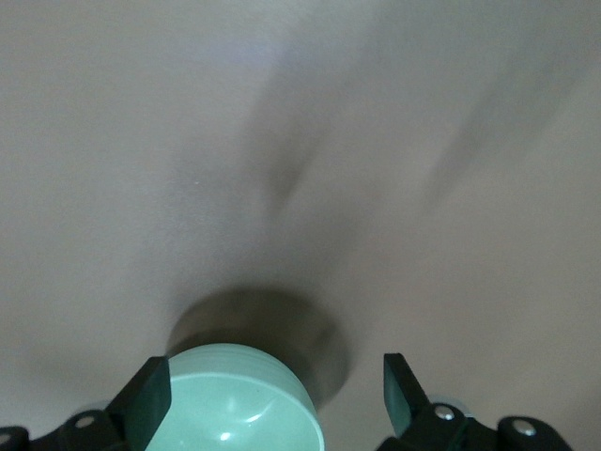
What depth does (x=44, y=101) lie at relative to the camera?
19.7cm

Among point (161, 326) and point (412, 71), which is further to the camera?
point (161, 326)

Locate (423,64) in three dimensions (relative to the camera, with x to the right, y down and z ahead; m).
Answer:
(0.065, -0.087, 0.193)

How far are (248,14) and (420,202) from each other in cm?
14.2

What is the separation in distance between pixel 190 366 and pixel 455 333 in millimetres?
183

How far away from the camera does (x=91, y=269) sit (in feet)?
0.776

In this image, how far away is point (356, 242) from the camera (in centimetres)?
23.3

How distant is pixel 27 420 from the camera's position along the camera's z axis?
0.938 ft

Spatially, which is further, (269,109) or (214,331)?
(214,331)

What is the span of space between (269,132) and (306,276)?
0.316 feet

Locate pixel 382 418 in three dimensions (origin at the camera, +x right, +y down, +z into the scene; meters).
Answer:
(0.064, 0.154, 0.290)

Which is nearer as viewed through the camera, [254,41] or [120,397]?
[120,397]

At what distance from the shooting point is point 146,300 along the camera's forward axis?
24.6cm

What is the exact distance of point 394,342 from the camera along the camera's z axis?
10.34 inches

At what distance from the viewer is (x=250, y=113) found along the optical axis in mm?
201

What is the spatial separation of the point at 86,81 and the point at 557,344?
0.353 metres

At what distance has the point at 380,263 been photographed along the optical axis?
23.8 cm

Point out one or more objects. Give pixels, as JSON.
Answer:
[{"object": "green bowl", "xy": [235, 409]}]
